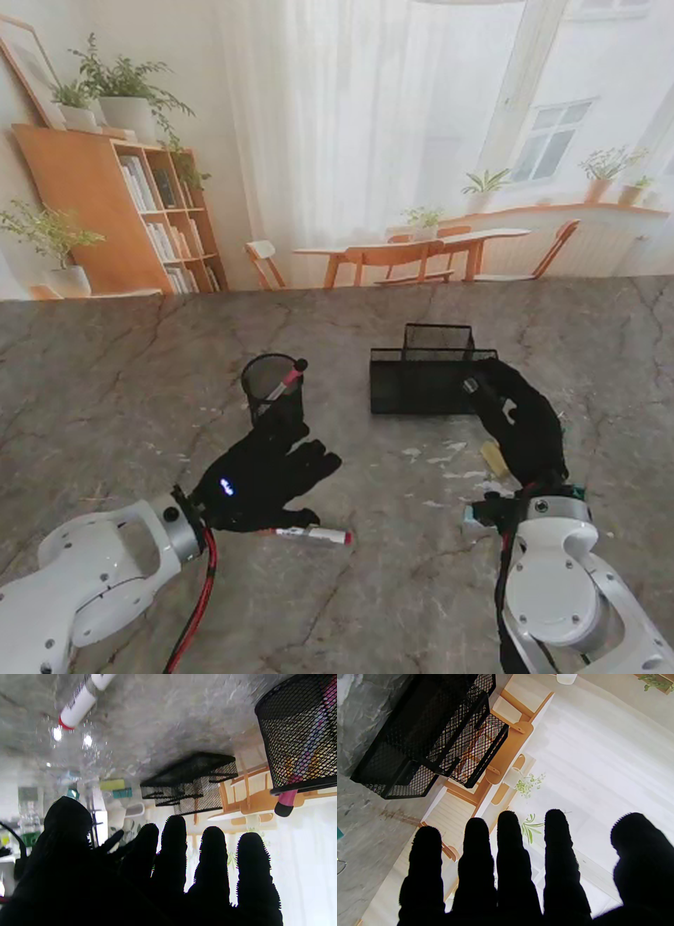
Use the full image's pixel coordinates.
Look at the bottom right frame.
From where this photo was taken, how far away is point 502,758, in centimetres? 48.6 cm
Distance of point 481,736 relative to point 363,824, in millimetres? 210 mm
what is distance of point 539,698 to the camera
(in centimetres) 46.8 cm
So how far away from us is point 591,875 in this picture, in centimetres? 43.6 cm
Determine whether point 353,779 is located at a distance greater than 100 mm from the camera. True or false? true
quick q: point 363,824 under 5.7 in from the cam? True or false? false
